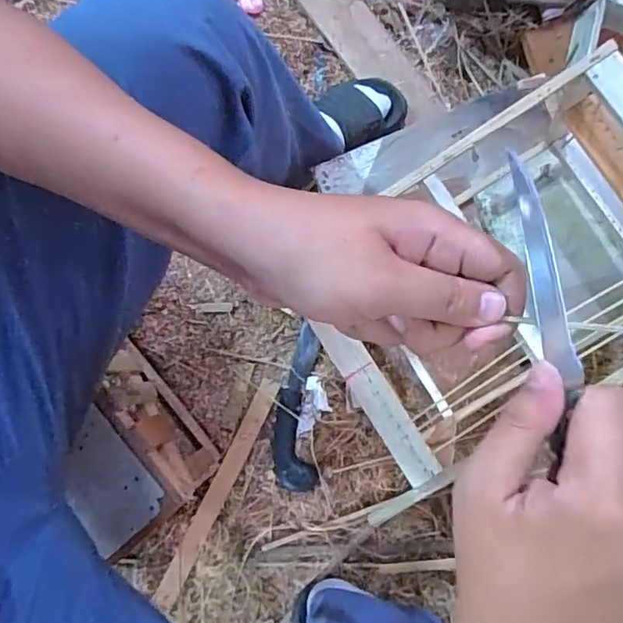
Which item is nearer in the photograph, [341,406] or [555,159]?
[555,159]

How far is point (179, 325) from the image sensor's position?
838 mm

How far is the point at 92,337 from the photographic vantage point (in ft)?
1.54

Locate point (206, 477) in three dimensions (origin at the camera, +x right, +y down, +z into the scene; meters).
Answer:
(-0.146, 0.234, 0.809)

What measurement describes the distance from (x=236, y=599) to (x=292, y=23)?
0.91 meters

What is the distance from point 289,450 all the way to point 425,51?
0.71m

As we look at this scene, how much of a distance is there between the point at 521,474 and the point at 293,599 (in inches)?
25.62

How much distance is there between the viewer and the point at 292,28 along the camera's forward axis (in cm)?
92.8

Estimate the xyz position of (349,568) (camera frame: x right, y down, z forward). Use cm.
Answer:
(5.4, 35.2, 77.8)

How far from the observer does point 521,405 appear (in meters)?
0.23

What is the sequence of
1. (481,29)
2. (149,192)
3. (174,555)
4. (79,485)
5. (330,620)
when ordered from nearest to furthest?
(149,192) → (79,485) → (330,620) → (174,555) → (481,29)

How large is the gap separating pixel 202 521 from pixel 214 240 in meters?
0.64

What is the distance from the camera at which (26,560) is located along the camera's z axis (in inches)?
16.49

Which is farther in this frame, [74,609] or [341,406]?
[341,406]

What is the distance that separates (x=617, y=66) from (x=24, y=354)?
50.1 centimetres

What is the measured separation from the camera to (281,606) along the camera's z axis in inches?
30.83

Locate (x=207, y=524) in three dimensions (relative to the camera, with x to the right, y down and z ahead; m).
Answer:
(-0.142, 0.294, 0.799)

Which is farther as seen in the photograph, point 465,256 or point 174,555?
point 174,555

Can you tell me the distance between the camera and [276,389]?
2.692ft

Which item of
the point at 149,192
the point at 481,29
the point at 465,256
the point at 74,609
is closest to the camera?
the point at 465,256

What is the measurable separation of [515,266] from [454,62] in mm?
818

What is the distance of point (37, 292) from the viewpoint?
1.437 feet

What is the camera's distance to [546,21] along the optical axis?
918mm
